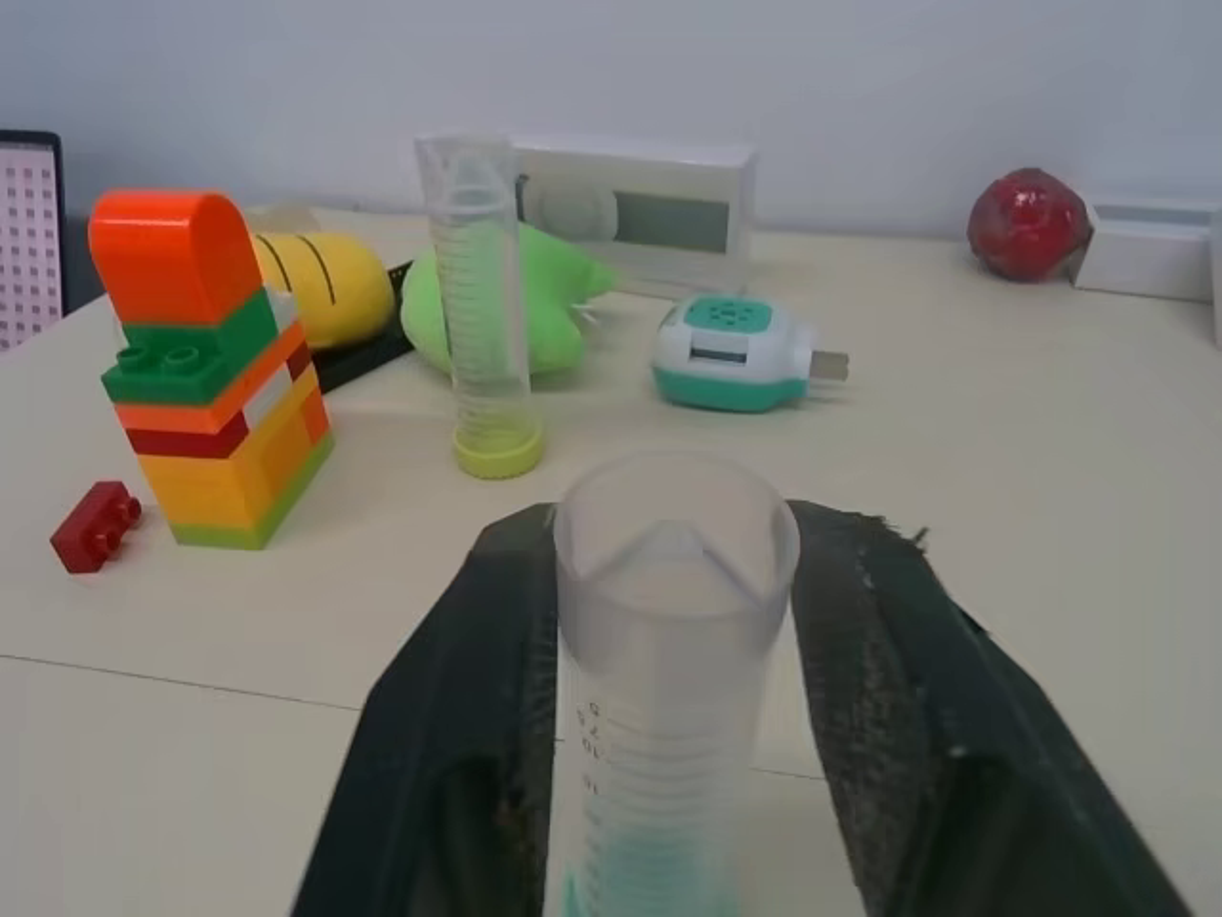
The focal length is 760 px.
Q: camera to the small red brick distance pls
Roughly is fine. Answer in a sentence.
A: The small red brick appears at a camera distance of 10 inches.
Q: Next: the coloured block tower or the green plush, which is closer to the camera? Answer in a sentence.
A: Out of the coloured block tower and the green plush, closest to the camera is the coloured block tower.
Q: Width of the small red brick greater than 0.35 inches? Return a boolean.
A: True
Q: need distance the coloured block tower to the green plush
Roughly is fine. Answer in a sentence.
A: The coloured block tower and the green plush are 6 inches apart.
